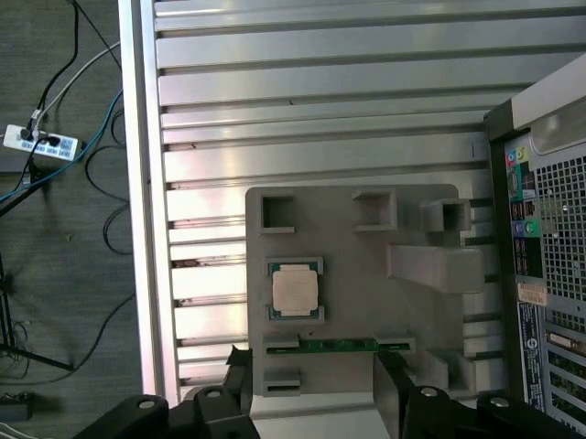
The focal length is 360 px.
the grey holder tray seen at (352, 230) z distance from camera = 365 millimeters
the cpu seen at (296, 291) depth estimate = 347 millimeters
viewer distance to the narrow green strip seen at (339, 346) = 346 millimeters
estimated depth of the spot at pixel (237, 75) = 374 millimeters
